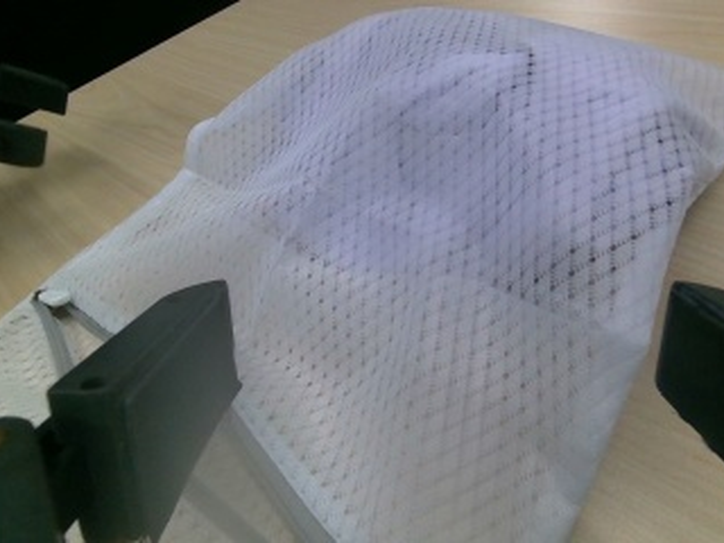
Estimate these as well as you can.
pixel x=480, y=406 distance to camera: 6.0in
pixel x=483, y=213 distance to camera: 7.3in
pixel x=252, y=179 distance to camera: 11.0in
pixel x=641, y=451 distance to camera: 6.0in
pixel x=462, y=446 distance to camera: 5.9in
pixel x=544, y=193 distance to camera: 6.9in
